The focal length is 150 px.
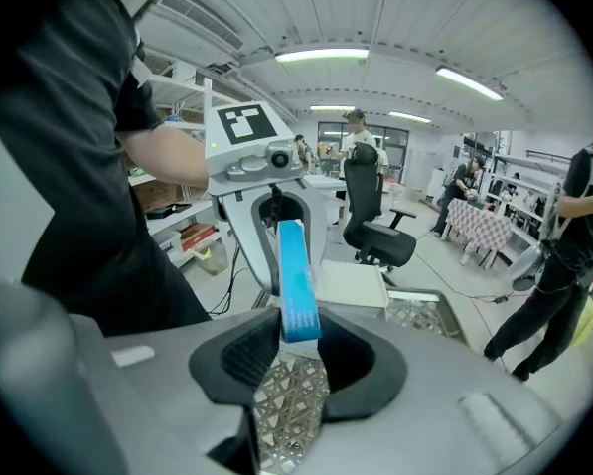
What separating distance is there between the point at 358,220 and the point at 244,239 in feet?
3.695

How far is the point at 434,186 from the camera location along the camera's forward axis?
3.875m

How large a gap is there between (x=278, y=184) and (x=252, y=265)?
0.091 m

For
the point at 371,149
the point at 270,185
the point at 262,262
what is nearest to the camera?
the point at 262,262

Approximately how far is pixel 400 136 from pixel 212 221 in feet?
20.300

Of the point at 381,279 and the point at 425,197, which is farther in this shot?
the point at 425,197

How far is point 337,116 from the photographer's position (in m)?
4.194

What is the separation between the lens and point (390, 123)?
3.889 m

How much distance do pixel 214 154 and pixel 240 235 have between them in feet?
0.250

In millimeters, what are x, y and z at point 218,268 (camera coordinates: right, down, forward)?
(-800, 321, 1416)

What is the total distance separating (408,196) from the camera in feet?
14.633

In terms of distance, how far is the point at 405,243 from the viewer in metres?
1.021

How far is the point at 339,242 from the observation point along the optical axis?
2.033 m

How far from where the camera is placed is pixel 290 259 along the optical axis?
106mm

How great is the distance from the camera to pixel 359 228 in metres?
1.162

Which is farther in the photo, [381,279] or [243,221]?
[381,279]

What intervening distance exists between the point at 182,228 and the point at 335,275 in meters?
2.142

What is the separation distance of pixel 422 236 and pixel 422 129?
4312 mm

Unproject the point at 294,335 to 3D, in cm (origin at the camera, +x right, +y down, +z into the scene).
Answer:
(-0.1, 6.2, 8.5)

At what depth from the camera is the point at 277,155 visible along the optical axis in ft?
0.443

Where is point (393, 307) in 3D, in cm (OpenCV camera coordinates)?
(29.7, 21.6, 38.7)

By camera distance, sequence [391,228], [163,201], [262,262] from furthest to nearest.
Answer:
[163,201], [391,228], [262,262]

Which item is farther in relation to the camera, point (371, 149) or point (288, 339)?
point (371, 149)
